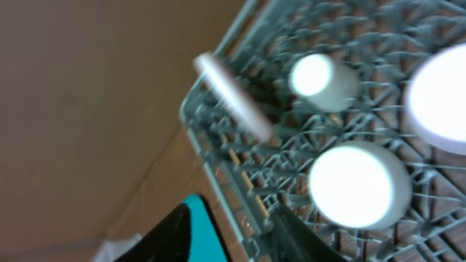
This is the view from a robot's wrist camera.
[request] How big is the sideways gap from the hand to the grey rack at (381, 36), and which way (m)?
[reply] 0.221 m right.
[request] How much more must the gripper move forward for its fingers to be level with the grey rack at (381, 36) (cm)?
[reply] 30.4 cm.
